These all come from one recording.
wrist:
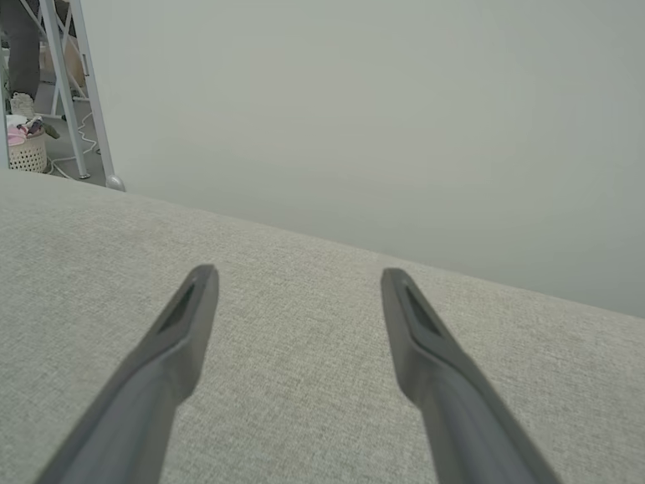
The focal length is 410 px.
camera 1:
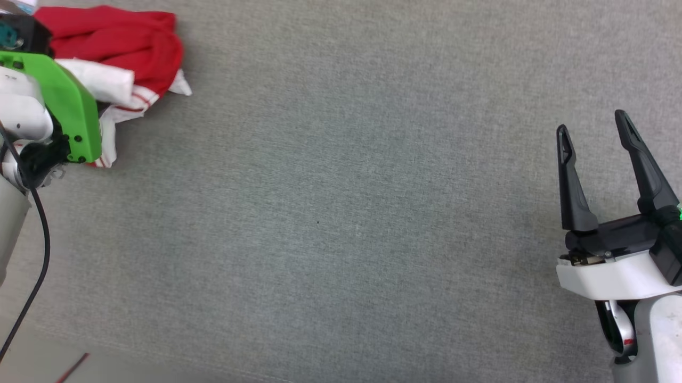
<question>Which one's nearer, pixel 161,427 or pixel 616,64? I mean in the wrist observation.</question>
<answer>Pixel 161,427</answer>
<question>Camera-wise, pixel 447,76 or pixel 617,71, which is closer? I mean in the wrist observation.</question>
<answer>Pixel 617,71</answer>
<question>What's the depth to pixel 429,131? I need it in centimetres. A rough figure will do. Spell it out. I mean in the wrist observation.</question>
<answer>Forty-seven centimetres</answer>
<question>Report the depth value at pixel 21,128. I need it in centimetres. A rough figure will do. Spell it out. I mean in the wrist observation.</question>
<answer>One hundred thirty-two centimetres</answer>
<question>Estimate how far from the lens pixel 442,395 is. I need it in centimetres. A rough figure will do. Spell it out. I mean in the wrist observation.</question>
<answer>Seven centimetres</answer>
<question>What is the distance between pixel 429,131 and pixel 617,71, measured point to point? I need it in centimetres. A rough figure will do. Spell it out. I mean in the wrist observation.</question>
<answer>Seventeen centimetres</answer>
